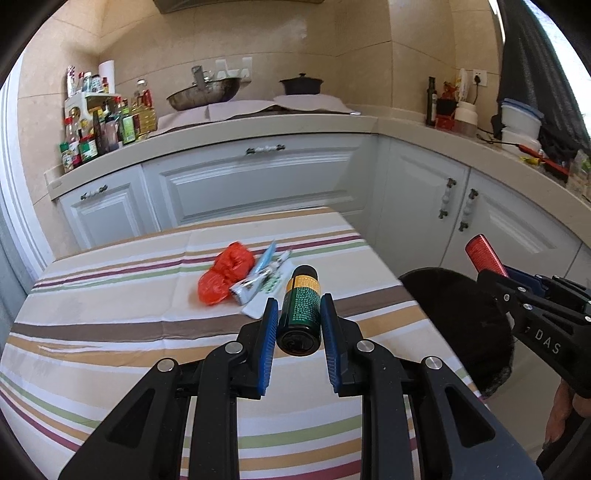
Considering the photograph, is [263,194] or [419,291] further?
[263,194]

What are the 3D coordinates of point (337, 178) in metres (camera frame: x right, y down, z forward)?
(0.140, -0.250, 0.778)

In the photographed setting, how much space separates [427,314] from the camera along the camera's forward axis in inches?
16.55

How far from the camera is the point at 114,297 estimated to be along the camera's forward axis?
0.253m

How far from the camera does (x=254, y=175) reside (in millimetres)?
679

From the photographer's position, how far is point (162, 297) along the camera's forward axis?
0.857 feet

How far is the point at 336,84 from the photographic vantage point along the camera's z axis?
103.1 cm

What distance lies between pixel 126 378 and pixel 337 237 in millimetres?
361

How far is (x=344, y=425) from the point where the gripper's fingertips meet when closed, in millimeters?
117

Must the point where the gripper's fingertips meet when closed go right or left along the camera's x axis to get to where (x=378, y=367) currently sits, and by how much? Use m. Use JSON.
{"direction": "right", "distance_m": 0.027}

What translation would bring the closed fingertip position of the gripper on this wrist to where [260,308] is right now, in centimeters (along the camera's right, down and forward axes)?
(-4.3, 3.4, 11.9)

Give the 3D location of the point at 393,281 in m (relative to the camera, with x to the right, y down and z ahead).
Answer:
(0.125, 0.044, 0.278)

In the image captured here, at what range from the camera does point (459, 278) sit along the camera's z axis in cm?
37.4

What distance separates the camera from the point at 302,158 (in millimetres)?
697

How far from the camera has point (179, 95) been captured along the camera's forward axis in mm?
607

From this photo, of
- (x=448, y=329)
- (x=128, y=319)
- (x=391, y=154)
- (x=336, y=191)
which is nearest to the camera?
(x=128, y=319)

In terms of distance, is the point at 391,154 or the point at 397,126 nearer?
the point at 397,126

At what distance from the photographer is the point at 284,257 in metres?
0.308

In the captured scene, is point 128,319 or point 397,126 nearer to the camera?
point 128,319

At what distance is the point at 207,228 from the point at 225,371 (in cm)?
38.5

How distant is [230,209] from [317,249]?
0.473m

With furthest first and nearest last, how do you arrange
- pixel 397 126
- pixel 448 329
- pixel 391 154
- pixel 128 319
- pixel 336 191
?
pixel 336 191
pixel 391 154
pixel 397 126
pixel 448 329
pixel 128 319

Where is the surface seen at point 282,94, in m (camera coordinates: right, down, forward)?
(-0.084, -0.813, 0.997)

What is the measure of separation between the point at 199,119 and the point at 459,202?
823mm

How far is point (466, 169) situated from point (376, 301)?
0.447 m

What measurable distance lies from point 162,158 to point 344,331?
2.263 ft

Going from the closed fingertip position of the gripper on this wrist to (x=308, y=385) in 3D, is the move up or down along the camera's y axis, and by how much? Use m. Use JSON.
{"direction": "down", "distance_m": 0.087}
